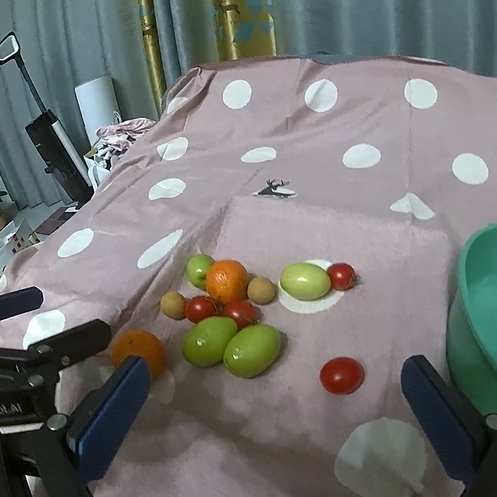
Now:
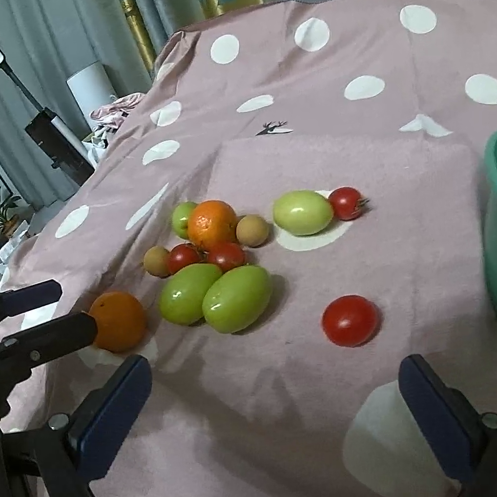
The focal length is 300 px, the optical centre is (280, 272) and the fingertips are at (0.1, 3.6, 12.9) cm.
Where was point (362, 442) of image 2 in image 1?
[350, 465]
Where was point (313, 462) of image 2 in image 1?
[316, 478]
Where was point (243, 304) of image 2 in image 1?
[258, 356]
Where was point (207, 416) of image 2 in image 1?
[234, 443]
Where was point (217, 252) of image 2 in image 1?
[232, 307]
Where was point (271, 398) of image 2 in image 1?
[279, 430]
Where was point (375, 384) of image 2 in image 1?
[358, 423]
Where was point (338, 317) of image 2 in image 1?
[332, 372]
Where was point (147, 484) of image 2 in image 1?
[172, 496]
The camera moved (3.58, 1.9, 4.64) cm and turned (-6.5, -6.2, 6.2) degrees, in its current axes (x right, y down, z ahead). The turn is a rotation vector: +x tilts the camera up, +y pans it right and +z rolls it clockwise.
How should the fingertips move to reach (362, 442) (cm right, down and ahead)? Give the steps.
Match in image 1: (350, 465)
Lens distortion: too large to triangulate
Depth ≈ 11.9 cm
Right of the camera ≈ 3.8 cm
Down from the camera ≈ 7.8 cm
Offset = (right, down, depth) − fingertips = (3.8, 7.8, 11.9) − (0.1, 3.6, 12.9) = (3.7, 4.2, -1.0) cm
Would the fingertips close on that exact spot? no
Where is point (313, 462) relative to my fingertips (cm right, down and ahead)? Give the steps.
Match in image 1: (316, 478)
Lens distortion: too large to triangulate
Depth ≈ 11.2 cm
Right of the camera ≈ 1.4 cm
Down from the camera ≈ 8.3 cm
Offset = (right, down, depth) − fingertips = (1.4, 8.3, 11.2) − (0.1, 3.6, 12.9) = (1.3, 4.7, -1.7) cm
Would the fingertips close on that exact spot? no
